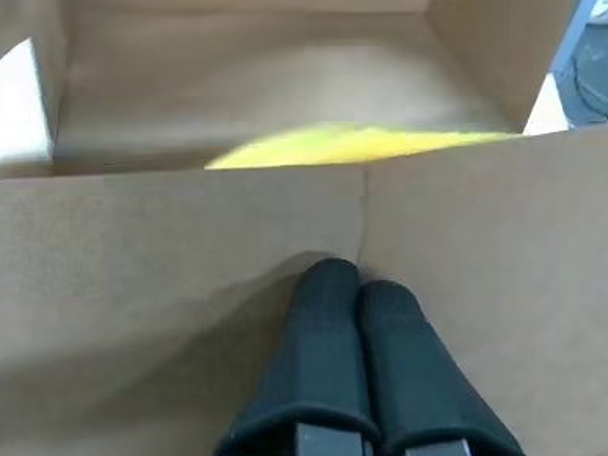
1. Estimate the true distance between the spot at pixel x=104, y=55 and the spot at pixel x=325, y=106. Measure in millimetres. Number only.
117
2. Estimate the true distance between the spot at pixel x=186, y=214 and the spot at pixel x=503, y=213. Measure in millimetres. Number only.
55
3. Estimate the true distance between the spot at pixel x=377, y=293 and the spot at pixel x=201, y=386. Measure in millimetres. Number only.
32
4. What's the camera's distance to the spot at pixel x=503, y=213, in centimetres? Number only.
11.1
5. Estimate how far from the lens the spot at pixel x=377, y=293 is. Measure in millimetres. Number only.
96
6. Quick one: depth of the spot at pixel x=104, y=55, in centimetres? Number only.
29.3
